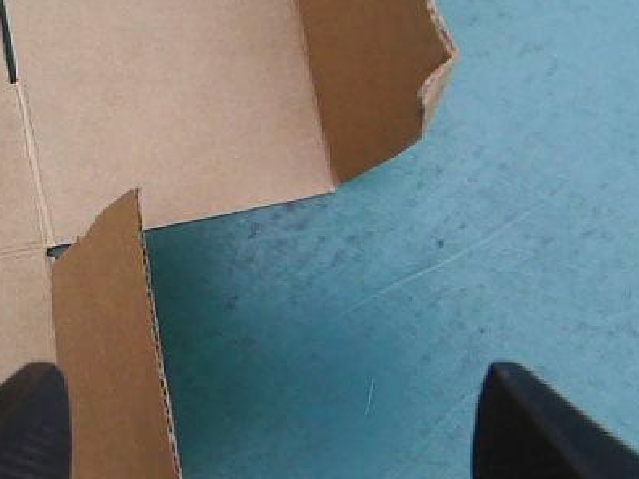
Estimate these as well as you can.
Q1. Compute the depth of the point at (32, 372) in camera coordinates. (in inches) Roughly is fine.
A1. 4 in

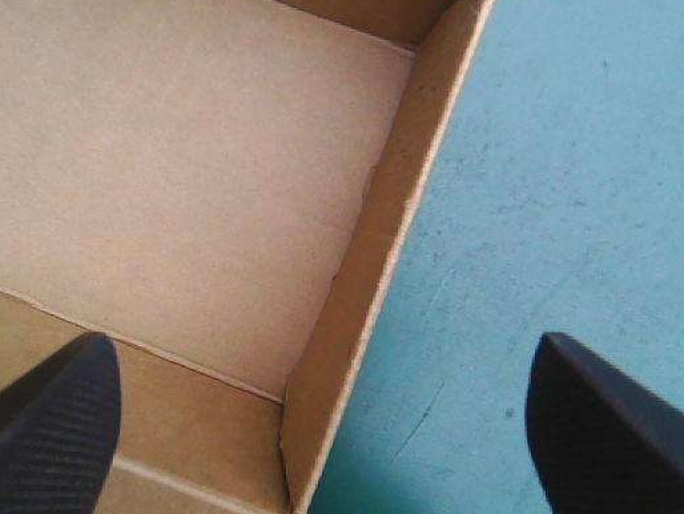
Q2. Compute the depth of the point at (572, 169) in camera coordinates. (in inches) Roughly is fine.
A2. 12 in

